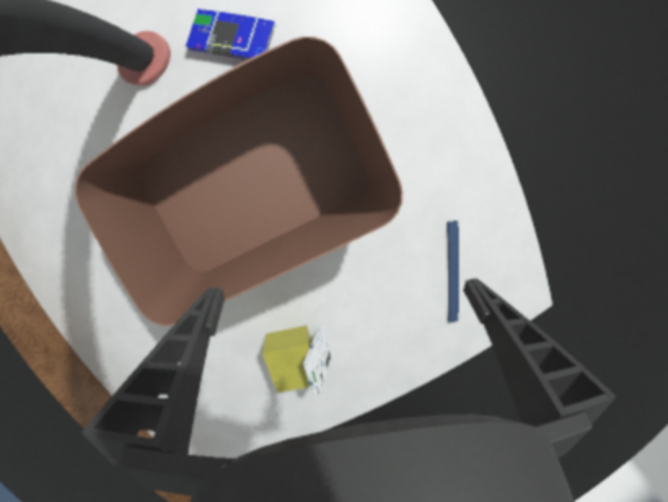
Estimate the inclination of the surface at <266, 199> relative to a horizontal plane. About 0°
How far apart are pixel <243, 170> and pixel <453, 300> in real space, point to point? About 415 millimetres
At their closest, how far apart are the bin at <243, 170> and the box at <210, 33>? About 38 millimetres
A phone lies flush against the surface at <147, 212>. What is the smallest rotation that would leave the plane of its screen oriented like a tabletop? About 89°
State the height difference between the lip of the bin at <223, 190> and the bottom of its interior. About 180 millimetres
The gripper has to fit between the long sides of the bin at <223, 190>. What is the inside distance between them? About 207 millimetres
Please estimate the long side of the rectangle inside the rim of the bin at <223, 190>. About 323 millimetres
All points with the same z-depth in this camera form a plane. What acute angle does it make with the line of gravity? About 72°
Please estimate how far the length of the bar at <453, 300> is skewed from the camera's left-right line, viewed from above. About 82°
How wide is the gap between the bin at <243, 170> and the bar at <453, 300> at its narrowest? About 144 millimetres
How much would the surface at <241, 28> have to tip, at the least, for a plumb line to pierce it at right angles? About 0°
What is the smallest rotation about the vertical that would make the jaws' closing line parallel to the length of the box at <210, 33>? About 17°
